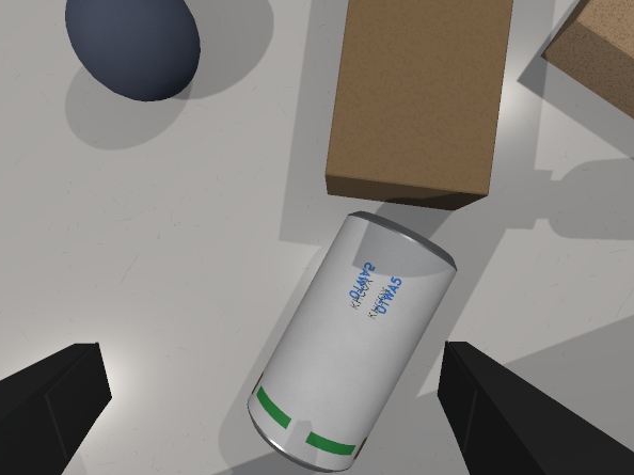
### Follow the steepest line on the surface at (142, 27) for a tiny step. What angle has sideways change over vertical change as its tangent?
roughly 53 degrees

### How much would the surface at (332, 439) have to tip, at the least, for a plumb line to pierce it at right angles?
roughly 20 degrees

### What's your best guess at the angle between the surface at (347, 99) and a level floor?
roughly 0 degrees

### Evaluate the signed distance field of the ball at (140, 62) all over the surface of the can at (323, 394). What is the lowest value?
roughly 5 inches

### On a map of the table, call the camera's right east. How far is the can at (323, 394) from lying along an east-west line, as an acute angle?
roughly 62 degrees

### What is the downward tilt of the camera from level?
roughly 85 degrees

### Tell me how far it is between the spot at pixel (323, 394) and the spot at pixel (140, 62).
roughly 7 inches

